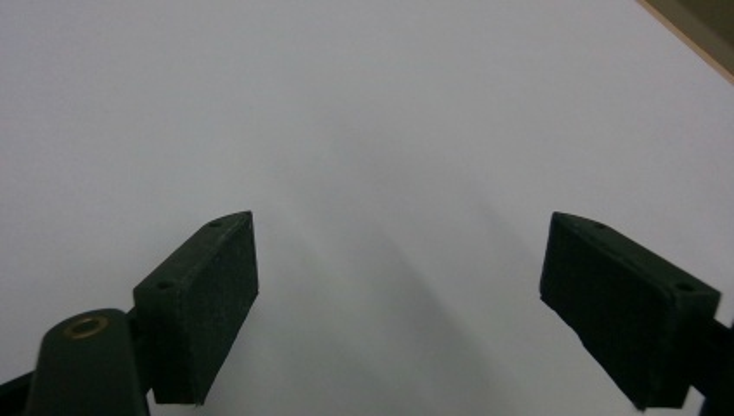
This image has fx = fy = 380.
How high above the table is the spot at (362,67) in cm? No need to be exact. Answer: Around 0 centimeters.
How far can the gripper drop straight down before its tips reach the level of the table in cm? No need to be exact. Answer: Around 2 centimeters.
